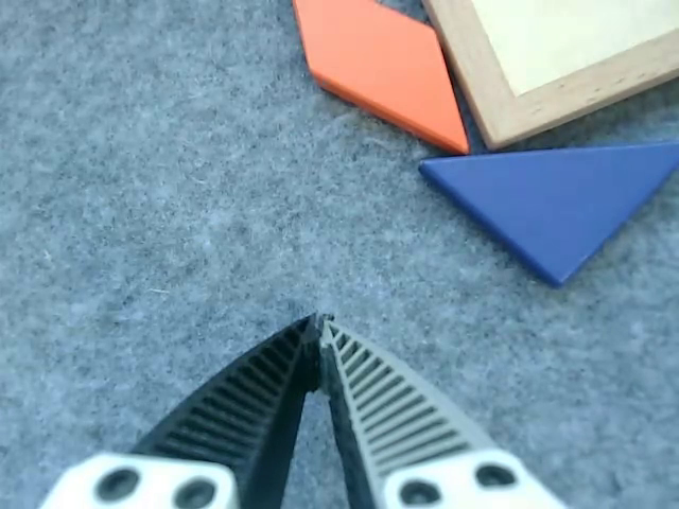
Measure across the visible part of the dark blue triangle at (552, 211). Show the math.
Physical size ~ 3.4 cm
Edge pixels: (548, 150), (557, 285)
Size in the image = sqrt((557 - 548)**2 + (285 - 150)**2) = 135 px
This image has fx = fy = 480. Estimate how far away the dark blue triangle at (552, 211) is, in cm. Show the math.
Distance = focal length * physical size / size in the image = 480 * 3.4 / 135 = 12.1 cm
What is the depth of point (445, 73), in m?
0.127
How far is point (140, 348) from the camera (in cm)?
14.6
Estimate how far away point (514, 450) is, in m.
0.125
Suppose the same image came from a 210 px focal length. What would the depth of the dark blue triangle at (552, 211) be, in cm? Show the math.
Distance = focal length * physical size / size in the image = 210 * 3.4 / 135 = 5.3 cm
